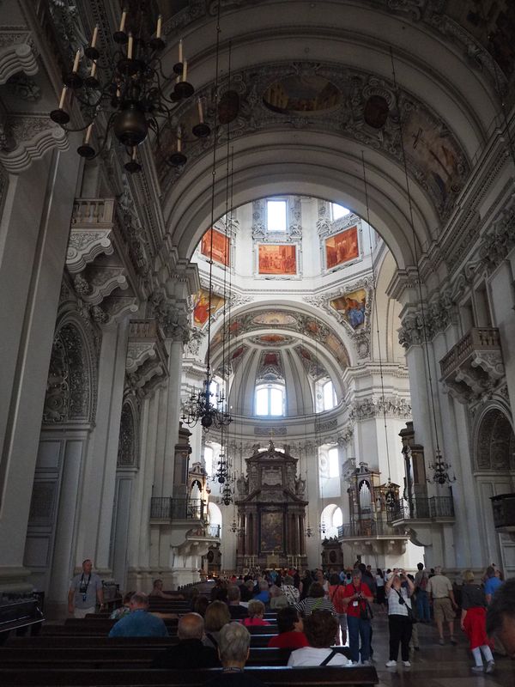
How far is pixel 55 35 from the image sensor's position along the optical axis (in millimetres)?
5727

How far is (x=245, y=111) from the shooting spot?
1506cm

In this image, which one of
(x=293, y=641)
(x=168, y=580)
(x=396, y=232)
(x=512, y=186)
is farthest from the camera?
(x=396, y=232)

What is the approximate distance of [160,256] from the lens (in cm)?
1486

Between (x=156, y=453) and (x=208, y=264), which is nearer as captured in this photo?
(x=156, y=453)

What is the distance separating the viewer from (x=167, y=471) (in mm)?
14523

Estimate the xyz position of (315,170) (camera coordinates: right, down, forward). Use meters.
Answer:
(1.77, -5.28, 17.44)

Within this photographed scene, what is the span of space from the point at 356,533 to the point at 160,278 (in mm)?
14364

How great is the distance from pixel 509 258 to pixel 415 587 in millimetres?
6730

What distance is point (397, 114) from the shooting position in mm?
14453

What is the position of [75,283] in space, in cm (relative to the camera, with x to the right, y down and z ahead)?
(-259, -85, 816)

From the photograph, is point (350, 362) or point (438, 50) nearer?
point (438, 50)

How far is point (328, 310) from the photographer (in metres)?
26.2

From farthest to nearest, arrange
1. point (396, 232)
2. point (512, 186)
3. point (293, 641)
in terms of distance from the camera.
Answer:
point (396, 232) → point (512, 186) → point (293, 641)

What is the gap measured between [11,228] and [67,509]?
14.8ft

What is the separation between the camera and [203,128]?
16.6 ft

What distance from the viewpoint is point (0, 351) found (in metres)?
5.43

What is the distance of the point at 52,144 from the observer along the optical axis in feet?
18.7

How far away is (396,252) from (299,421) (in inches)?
643

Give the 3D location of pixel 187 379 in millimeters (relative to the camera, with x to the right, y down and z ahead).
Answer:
(-3020, 1538, 24656)

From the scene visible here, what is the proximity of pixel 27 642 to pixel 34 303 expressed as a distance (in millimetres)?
3318

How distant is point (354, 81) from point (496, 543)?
11257mm
